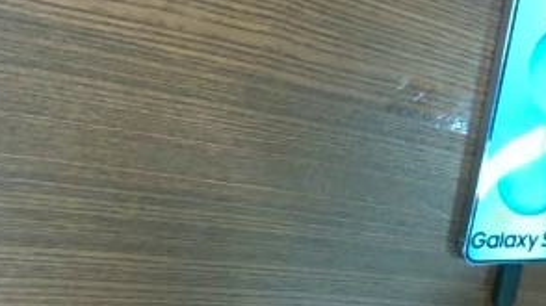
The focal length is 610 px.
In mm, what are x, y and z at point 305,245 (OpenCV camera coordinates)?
(15, 41, 265)

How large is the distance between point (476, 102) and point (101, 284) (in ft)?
0.604

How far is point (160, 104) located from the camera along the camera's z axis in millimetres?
229

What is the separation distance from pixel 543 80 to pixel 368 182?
97 mm

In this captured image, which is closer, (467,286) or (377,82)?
(377,82)

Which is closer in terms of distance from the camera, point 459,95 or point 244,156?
point 244,156

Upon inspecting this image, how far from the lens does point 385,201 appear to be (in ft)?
0.900

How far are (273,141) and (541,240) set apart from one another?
155 millimetres

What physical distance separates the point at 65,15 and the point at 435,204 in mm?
181

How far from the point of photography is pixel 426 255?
0.290 metres

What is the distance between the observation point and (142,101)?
0.743 feet

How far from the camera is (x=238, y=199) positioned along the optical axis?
24.9 centimetres

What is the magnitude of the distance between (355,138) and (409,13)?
0.188 feet

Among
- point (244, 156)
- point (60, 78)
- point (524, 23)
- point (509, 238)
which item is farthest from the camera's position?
point (509, 238)

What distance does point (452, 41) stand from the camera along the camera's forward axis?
267 mm

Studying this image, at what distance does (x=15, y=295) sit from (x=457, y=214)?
0.654 feet

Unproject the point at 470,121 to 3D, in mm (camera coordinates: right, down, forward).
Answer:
(93, -15, 281)

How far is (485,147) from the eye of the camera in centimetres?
28.1

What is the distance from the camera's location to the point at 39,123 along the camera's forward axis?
0.708ft

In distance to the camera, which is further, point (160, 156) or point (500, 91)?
point (500, 91)

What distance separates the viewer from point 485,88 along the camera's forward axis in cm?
27.9

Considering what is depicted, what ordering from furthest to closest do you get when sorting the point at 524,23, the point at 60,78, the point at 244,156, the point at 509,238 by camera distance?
1. the point at 509,238
2. the point at 524,23
3. the point at 244,156
4. the point at 60,78

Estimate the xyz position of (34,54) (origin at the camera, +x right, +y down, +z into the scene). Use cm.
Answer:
(-8.2, -3.4, 21.0)
